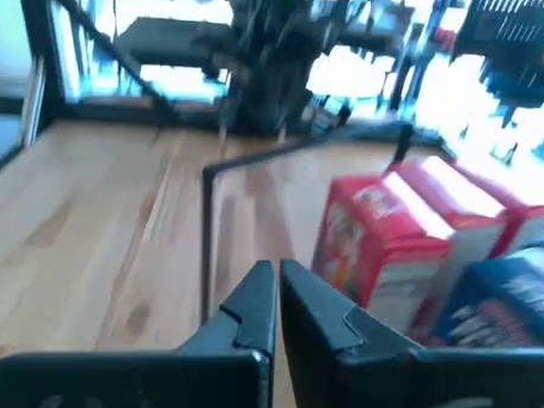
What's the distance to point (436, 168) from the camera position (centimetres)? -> Its depth is about 28.5cm.
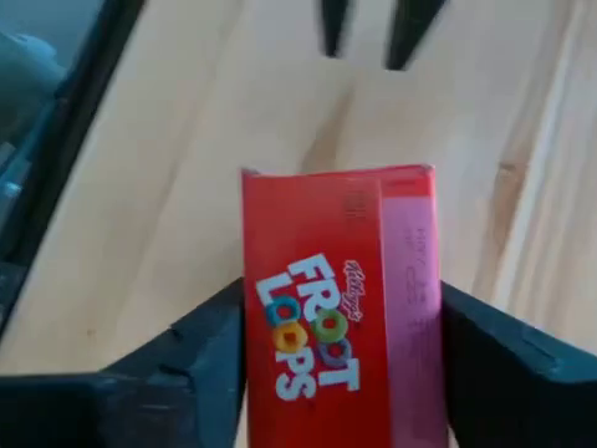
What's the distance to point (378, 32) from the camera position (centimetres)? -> Its depth is about 22.2cm.
